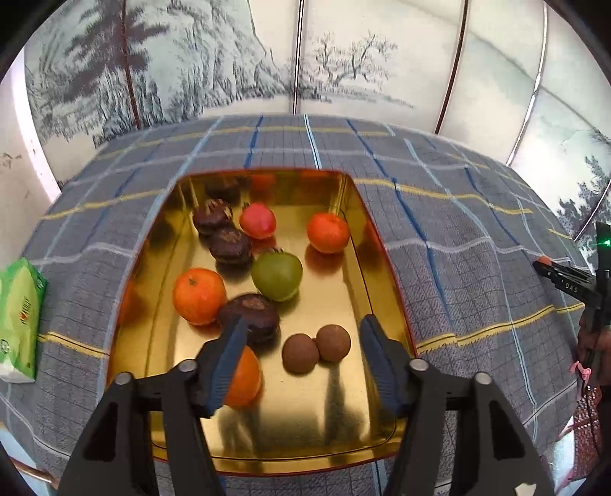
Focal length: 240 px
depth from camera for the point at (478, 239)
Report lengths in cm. That's 23.3 cm.
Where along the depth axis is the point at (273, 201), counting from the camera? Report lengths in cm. About 25.0 cm from the camera.
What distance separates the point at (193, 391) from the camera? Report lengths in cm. Looks like 6.2 cm.
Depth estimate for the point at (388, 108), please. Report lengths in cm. The depth is 59.5 cm.
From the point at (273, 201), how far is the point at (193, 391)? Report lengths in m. I get 0.215 m.
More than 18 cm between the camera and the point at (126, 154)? yes
